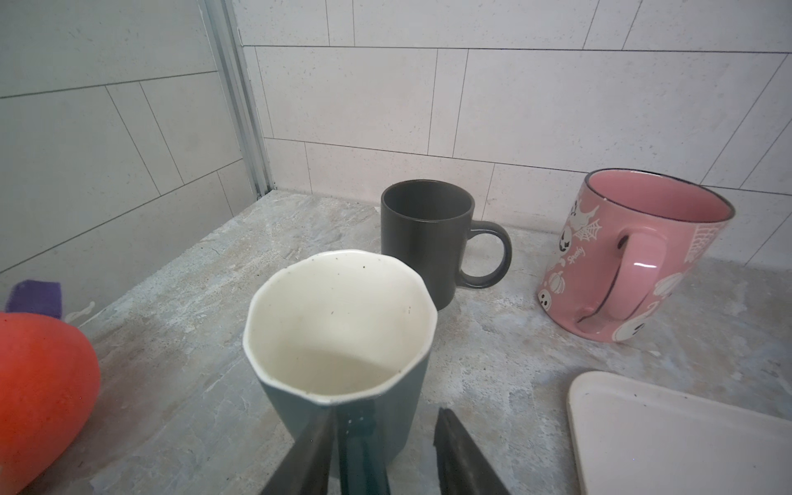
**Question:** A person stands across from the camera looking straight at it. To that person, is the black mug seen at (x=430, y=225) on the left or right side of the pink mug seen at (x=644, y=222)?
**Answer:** right

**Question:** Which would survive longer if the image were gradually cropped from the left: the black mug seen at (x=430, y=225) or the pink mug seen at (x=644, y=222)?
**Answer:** the pink mug

